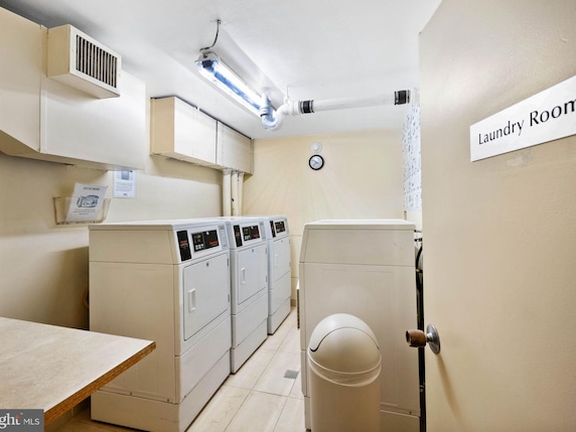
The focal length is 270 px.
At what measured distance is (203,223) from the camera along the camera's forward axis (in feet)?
6.93

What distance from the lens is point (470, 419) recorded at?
0.67 meters

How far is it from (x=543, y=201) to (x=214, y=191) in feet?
11.6

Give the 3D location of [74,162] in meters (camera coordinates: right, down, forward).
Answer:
(-1.36, -0.34, 1.79)

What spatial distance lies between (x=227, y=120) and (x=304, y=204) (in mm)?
1538

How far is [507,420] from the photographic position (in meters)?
0.55

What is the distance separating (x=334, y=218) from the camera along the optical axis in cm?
385

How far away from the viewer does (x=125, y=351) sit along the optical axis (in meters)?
1.12

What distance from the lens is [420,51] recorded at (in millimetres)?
959

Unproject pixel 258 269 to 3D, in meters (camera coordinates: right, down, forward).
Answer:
(-0.30, 0.55, 2.82)

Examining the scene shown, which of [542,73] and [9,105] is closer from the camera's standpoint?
[542,73]

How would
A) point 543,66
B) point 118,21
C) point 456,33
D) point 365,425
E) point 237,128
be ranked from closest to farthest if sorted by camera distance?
1. point 543,66
2. point 456,33
3. point 365,425
4. point 118,21
5. point 237,128

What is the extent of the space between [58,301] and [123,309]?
46cm

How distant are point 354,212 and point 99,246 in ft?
9.52

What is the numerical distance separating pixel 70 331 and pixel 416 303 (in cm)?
177

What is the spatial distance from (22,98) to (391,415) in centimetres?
256

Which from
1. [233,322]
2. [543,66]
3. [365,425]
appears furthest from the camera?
[233,322]

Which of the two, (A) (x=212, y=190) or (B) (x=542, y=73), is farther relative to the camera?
(A) (x=212, y=190)

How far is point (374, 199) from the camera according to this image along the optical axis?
145 inches

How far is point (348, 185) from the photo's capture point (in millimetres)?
3784

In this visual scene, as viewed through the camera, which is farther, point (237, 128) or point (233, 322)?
point (237, 128)

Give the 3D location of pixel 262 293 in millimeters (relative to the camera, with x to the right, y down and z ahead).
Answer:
(-265, 819, 2896)

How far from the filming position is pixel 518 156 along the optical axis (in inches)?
20.4
